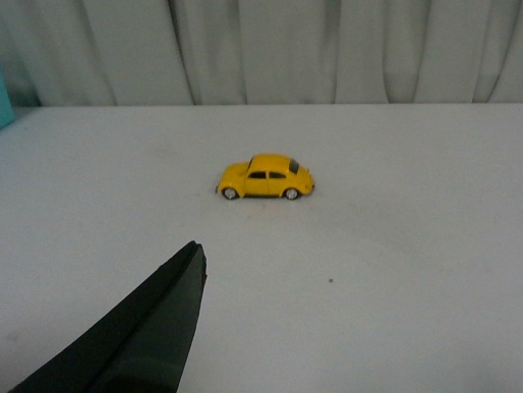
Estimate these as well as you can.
the toy near [273, 174] left/right from fingers ... 6.1 cm left
the toy near [273, 174] depth along approach from the fingertips ... 32.0 cm
